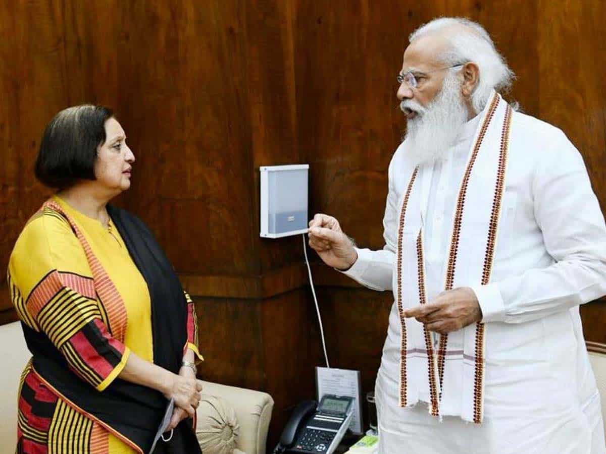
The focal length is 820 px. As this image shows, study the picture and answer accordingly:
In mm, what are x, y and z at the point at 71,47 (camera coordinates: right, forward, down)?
(-901, 3207, -701)

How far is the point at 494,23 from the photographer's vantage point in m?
2.92

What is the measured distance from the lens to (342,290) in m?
3.36

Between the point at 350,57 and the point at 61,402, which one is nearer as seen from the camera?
the point at 61,402

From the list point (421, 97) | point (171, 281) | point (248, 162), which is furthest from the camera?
point (248, 162)

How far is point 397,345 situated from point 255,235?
1.18m

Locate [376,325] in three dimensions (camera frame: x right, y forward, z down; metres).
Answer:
(0.30, 3.31, 0.39)

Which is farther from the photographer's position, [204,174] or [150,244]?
[204,174]

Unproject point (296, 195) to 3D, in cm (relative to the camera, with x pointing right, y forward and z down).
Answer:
(-3, 323, -12)

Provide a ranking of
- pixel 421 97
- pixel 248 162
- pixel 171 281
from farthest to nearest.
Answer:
pixel 248 162 > pixel 171 281 > pixel 421 97

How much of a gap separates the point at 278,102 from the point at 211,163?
1.16 ft

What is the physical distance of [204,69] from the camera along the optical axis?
3.14m

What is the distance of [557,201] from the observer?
182 centimetres

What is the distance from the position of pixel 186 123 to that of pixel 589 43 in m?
1.50

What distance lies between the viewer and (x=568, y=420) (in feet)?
6.11

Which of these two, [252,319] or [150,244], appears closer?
[150,244]

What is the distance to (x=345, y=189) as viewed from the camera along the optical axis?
331 cm

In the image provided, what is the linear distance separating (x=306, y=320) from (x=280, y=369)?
0.82 feet

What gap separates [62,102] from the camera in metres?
3.14

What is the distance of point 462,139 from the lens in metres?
2.04

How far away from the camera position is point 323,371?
3.15 meters

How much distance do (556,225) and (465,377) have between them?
1.31 ft

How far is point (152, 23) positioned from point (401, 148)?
4.72ft
